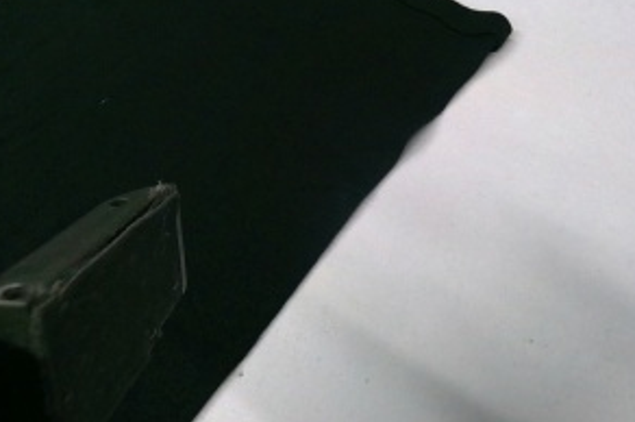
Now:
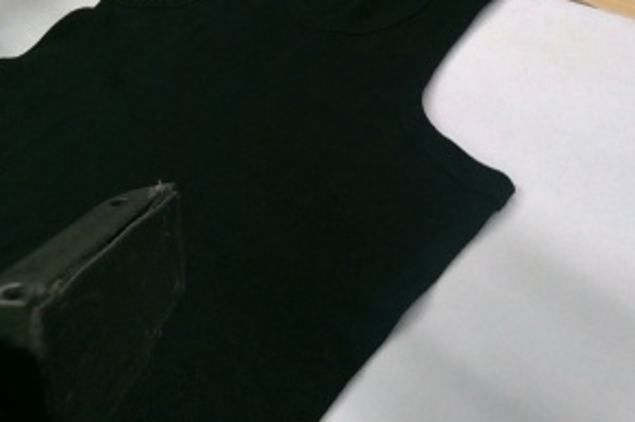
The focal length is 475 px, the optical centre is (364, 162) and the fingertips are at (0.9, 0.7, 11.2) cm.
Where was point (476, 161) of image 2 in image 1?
[470, 9]
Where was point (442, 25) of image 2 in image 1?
out of view
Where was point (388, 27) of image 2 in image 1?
out of view
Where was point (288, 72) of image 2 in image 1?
out of view
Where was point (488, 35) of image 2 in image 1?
out of view
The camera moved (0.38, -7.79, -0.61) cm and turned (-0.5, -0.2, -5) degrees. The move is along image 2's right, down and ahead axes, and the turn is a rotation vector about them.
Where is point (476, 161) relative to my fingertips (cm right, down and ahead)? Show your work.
Same point in image 1: (470, 9)
Lens distortion: small
Without the rotation = (470, 9) rotated by (0.5, 0.2, 5) degrees = (485, 14)
Shift in y = 14 − 161 = -147 px
Pixels from centre = 14 − 162 = -148 px
Depth = (focal length × move down − pixels from centre × move ahead) ÷ shift = (475 × (-7.79) − (-148) × (-0.61)) ÷ (-147) = (-3700.25 − 90.28) ÷ (-147) = -3790.53 ÷ (-147) = 25.8 cm
Right of the camera = (x − centre x) × depth ÷ focal length = (476 − 364) × 25.8 ÷ 475 = 6.1 cm
Down from the camera = (y − centre y) × depth ÷ focal length = (161 − 162) × 25.8 ÷ 475 = -0.1 cm
Offset = (right, down, depth) − fingertips = (6.1, -0.1, 25.8) − (0.9, 0.7, 11.2) = (5.2, -0.8, 14.6) cm
Between the fingers? no
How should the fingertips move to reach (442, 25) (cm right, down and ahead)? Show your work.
Same point in image 1: out of view, so can't triangulate
Estimated depth ≈ 34.2 cm
Right of the camera = (x − centre x) × depth ÷ focal length = (442 − 364) × 34.2 ÷ 475 = 5.6 cm
Down from the camera = (y − centre y) × depth ÷ focal length = (25 − 162) × 34.2 ÷ 475 = -9.9 cm
Offset = (right, down, depth) − fingertips = (5.6, -9.9, 34.2) − (0.9, 0.7, 11.2) = (4.7, -10.6, 23.0) cm
Between the fingers? no
